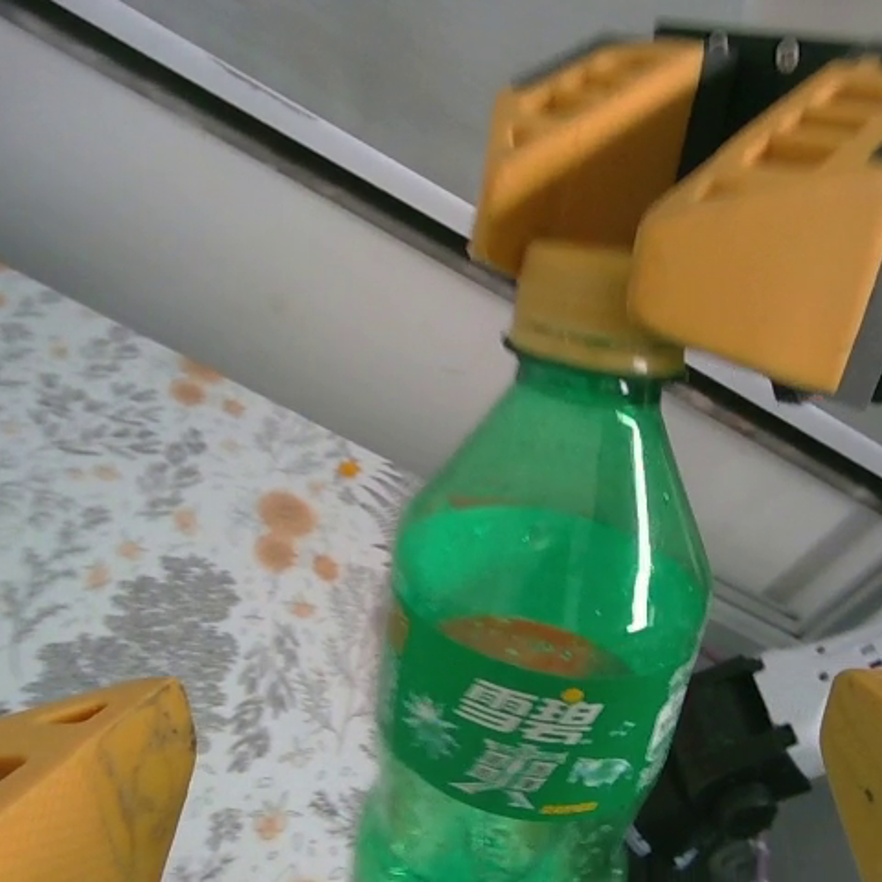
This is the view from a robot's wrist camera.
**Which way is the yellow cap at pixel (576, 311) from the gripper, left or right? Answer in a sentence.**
The answer is right.

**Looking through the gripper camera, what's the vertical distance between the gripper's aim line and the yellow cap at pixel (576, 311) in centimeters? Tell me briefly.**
Should be 4.2 cm up.

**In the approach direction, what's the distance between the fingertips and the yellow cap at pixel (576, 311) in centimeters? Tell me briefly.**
Around 3.8 cm forward.

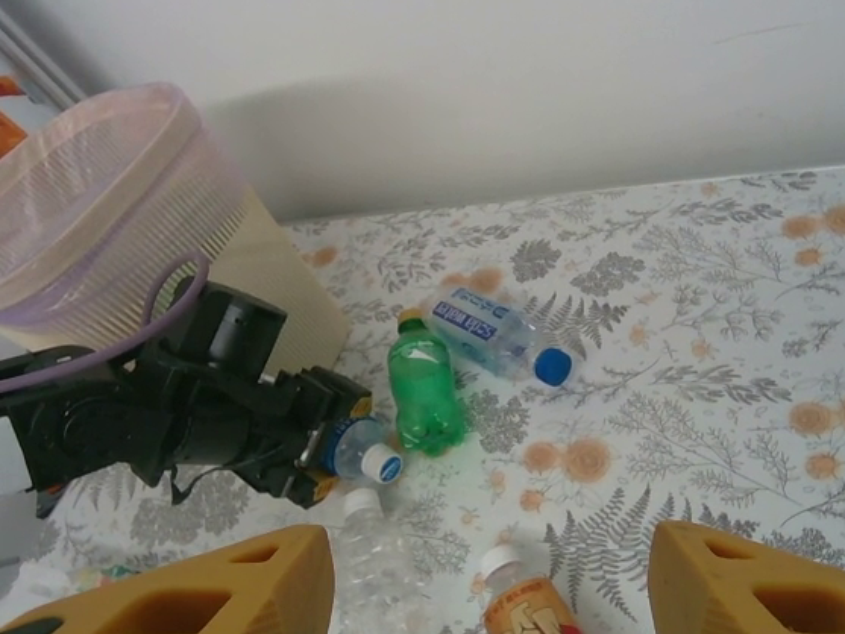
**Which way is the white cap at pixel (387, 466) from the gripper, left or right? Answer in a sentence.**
The answer is left.

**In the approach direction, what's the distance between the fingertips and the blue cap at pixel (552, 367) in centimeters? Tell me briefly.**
Around 39.0 cm forward.

